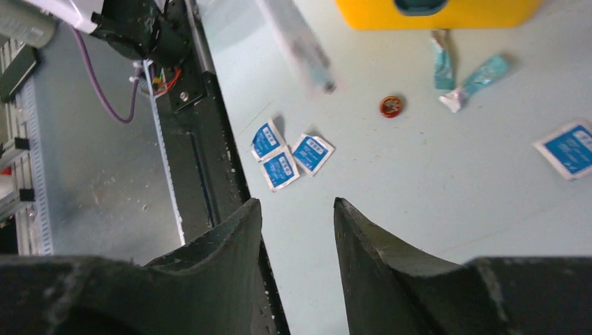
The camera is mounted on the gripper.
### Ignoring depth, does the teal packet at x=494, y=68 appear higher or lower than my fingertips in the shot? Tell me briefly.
The teal packet at x=494, y=68 is higher in the shot.

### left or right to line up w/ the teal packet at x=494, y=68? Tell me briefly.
The teal packet at x=494, y=68? right.

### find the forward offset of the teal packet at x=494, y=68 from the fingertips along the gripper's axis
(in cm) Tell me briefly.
20.4 cm more.

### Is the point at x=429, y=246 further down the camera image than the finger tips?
Yes.

